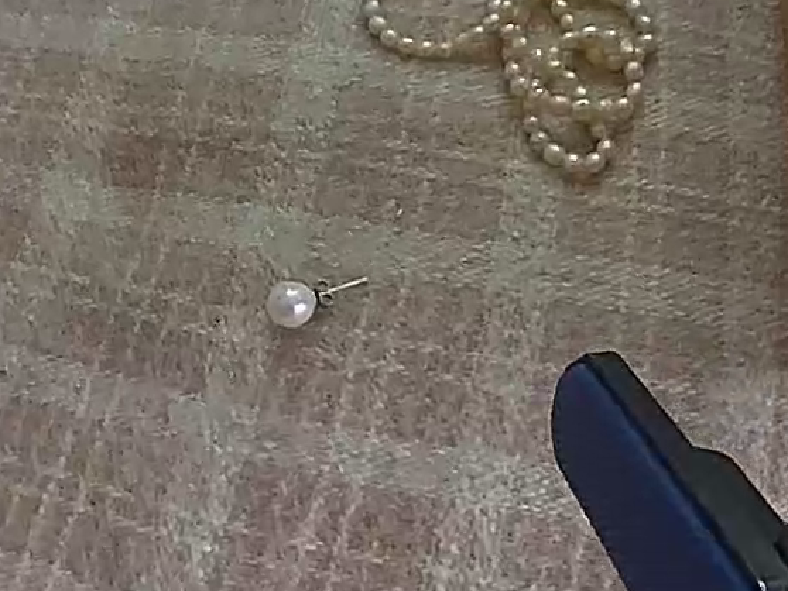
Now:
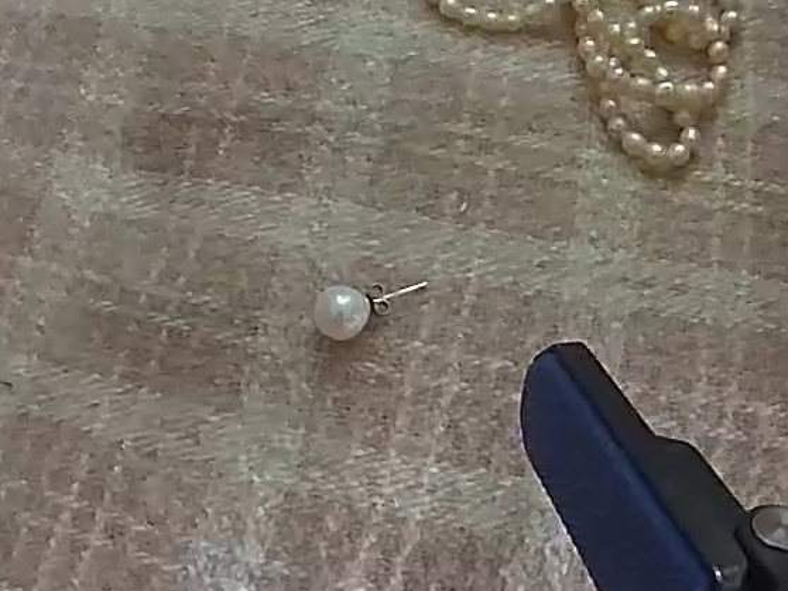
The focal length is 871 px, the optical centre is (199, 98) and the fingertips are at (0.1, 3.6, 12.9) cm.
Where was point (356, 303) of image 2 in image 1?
[304, 296]
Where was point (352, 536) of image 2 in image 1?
[302, 499]
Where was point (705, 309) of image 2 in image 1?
[619, 299]
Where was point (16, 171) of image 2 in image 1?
[8, 186]
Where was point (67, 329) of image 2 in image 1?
[53, 323]
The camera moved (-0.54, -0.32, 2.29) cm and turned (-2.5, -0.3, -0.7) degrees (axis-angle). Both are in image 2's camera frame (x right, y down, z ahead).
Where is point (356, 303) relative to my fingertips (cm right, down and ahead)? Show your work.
In image 1: (304, 296)
Lens distortion: small
Without the rotation = (304, 296) rotated by (2.5, 0.3, 0.7) degrees = (305, 258)
Disparity in x = 305 - 356 = -51 px
Pixels from centre = 305 - 199 = 106 px
Depth = (focal length * move right - pixels from centre * move ahead) / disparity = (871 * (-0.54) - 106 * 2.29) / (-51) = (-470.34 - 242.74) / (-51) = -713.08 / (-51) = 14.0 cm
Right of the camera = (x - centre x) * depth / focal length = (356 - 199) * 14.0 / 871 = 2.5 cm
Down from the camera = (y - centre y) * depth / focal length = (303 - 98) * 14.0 / 871 = 3.3 cm
From the fingertips = (right, down, depth) - fingertips = (2.5, 3.3, 14.0) - (0.1, 3.6, 12.9) = (2.4, -0.3, 1.1) cm
Between the fingers? maybe
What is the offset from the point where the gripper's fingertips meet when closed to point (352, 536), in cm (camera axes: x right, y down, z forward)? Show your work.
In image 1: (302, 499)
Lens distortion: too large to triangulate
Depth by eye ~ 12.0 cm
Right of the camera ~ 2.3 cm
Down from the camera ~ 6.7 cm
From the fingertips = (right, down, depth) - fingertips = (2.3, 6.7, 12.0) - (0.1, 3.6, 12.9) = (2.2, 3.1, -0.9) cm
Between the fingers? no
